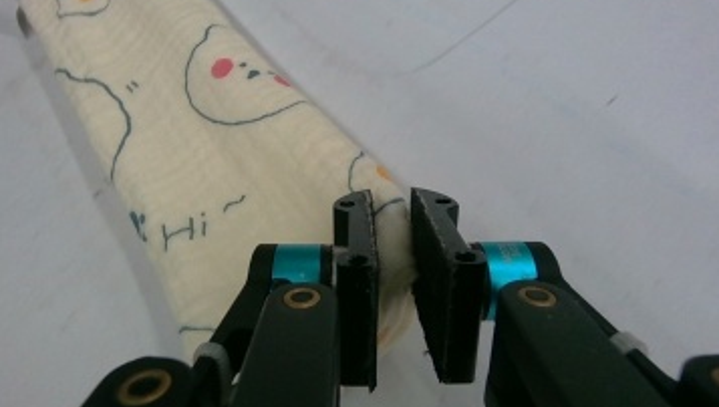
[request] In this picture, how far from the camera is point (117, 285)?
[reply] 0.15 meters.
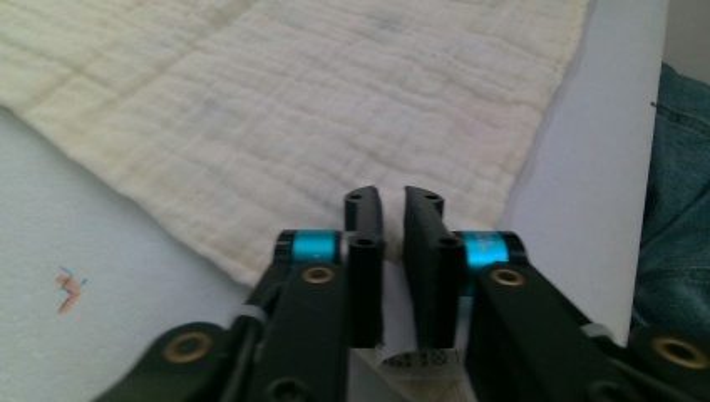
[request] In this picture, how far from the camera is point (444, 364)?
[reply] 0.08 meters.
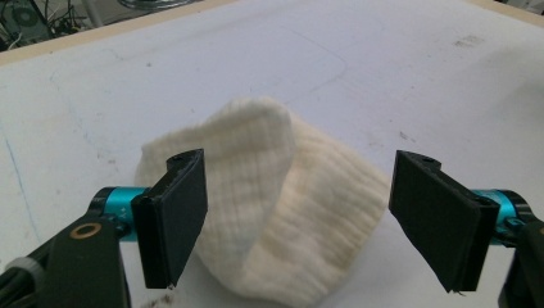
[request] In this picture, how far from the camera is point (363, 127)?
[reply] 0.26 meters.
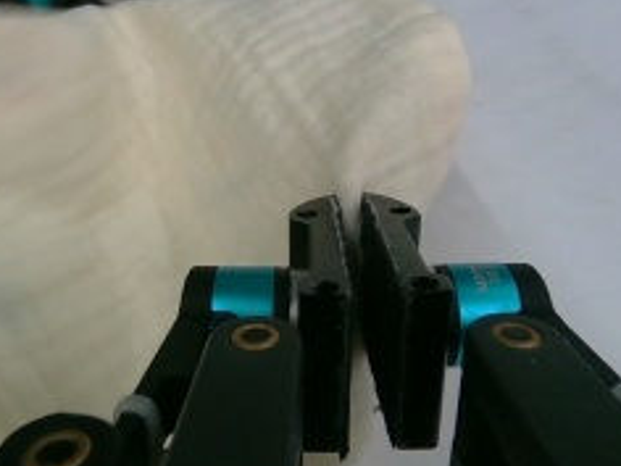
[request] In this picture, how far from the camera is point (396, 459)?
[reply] 0.15 meters.
